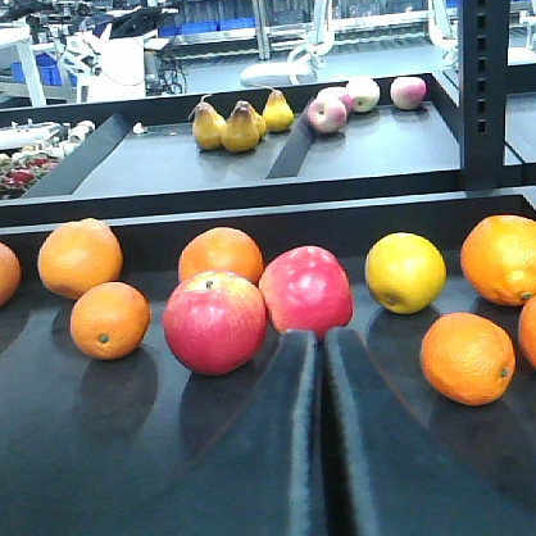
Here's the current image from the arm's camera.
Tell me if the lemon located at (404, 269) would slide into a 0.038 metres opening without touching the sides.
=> No.
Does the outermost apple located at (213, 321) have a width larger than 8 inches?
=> No.
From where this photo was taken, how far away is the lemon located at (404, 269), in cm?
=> I'd estimate 64.0 centimetres.
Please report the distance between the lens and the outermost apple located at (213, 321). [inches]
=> It's 22.4 inches away.
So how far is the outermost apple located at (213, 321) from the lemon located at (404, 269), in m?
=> It comes to 0.199 metres.
